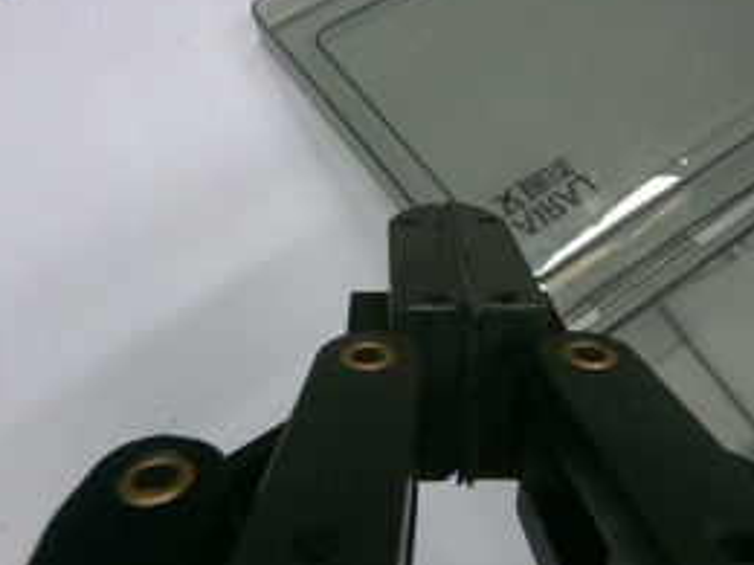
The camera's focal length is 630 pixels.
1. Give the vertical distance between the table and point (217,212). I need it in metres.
about 0.000 m
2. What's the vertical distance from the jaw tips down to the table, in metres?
about 0.070 m
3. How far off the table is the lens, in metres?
about 0.170 m
